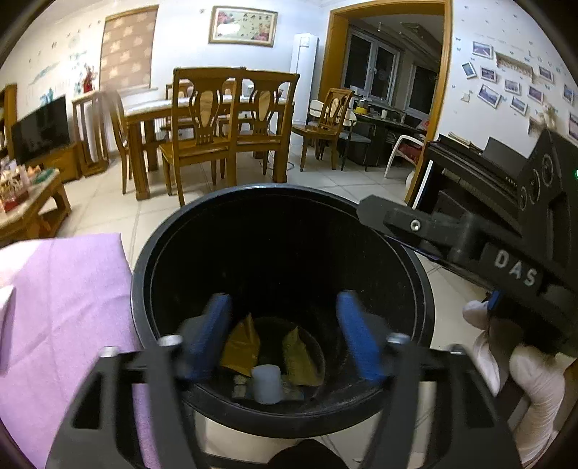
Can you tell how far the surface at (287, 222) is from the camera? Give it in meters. Approximately 0.313 m.
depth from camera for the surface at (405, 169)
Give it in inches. 129.2 in.
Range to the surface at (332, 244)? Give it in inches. I'd say 12.3 in.
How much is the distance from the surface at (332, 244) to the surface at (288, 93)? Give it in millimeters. Looks like 1503 mm.
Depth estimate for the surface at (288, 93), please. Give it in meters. I'd estimate 1.360 m.
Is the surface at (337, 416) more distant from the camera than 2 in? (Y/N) Y.
